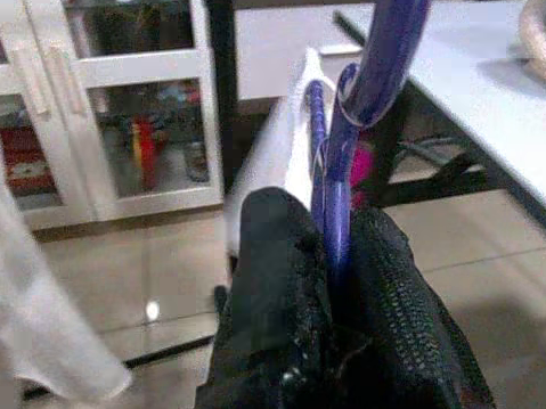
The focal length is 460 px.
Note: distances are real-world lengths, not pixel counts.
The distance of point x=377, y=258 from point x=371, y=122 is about 2.1 centimeters.
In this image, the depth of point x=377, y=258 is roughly 7.1 centimeters.
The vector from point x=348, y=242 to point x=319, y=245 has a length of 0.7 centimeters.
